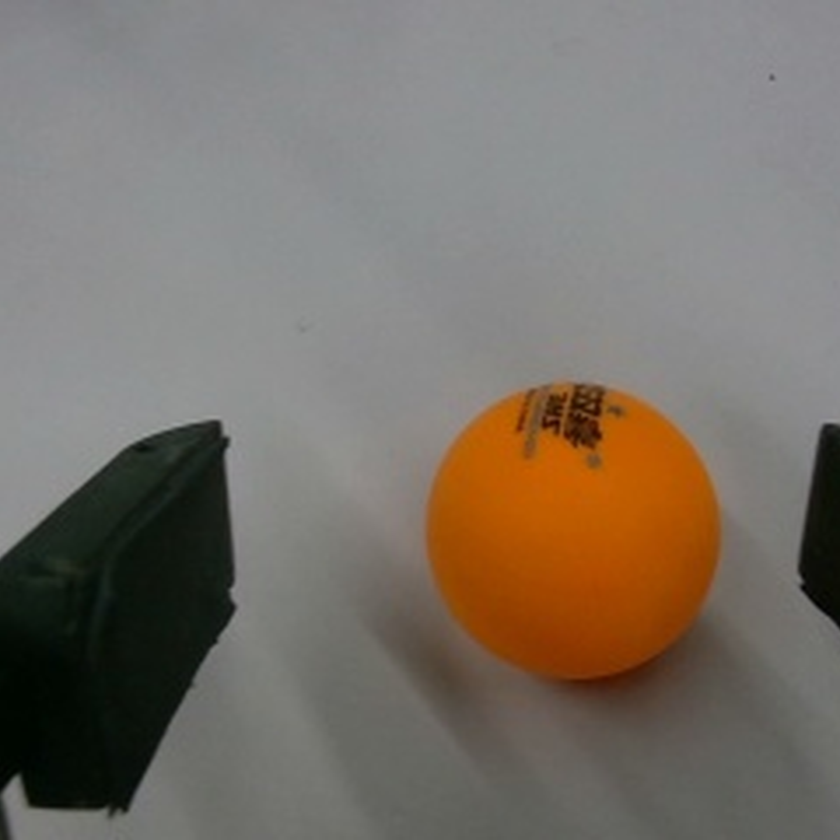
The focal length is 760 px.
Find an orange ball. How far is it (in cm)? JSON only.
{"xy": [572, 533], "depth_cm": 8.8}
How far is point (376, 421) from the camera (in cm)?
13.3
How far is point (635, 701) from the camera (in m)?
0.11
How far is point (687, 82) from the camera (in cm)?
17.4
